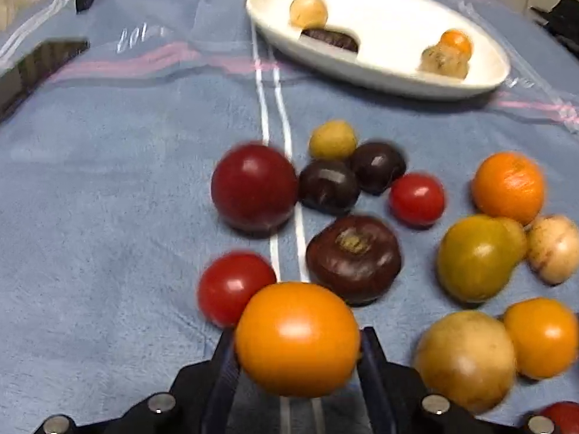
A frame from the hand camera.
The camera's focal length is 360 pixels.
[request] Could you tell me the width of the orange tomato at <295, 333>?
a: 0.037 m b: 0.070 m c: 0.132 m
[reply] a
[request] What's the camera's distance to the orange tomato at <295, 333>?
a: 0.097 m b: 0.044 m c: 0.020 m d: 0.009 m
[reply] a
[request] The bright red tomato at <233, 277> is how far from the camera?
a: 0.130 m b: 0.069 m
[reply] a
